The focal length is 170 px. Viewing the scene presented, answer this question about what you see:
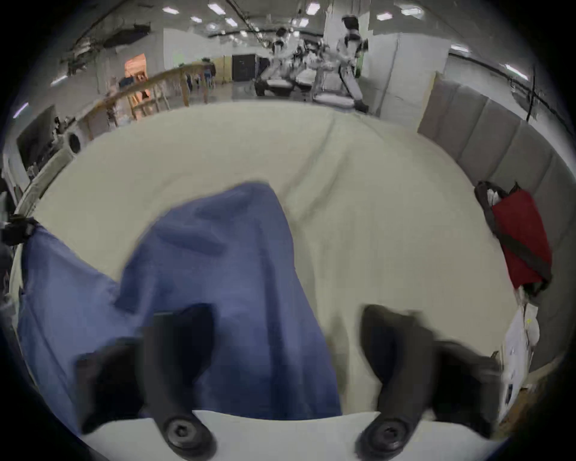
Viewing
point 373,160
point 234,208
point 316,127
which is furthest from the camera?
point 316,127

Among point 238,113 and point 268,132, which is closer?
point 268,132

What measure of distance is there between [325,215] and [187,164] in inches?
8.66

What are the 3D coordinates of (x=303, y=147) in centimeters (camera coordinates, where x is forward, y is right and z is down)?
(27.9, 2.8, -14.9)

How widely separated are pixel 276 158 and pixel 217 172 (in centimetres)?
9.2

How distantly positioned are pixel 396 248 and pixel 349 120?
48.5 cm

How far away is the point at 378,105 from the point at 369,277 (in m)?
3.24

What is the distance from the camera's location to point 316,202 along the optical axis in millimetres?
190

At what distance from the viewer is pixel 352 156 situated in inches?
10.91

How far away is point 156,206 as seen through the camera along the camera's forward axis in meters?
0.17

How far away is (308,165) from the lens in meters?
0.24

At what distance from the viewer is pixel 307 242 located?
0.511 ft

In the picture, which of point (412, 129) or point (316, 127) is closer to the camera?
point (316, 127)

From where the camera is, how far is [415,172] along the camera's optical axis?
0.28 metres

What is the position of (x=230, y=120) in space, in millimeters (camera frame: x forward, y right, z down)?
(369, -151, -289)

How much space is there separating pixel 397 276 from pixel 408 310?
35 mm

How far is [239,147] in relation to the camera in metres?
0.26

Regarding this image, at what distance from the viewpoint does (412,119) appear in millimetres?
1567

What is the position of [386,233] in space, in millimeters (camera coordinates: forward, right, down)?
(172, 111, 3)

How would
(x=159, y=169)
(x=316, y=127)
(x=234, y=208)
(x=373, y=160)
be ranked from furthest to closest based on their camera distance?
1. (x=316, y=127)
2. (x=373, y=160)
3. (x=159, y=169)
4. (x=234, y=208)

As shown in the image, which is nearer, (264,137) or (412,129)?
(264,137)

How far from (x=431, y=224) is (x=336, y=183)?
0.511 feet

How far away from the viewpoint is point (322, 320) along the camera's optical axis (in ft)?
0.38
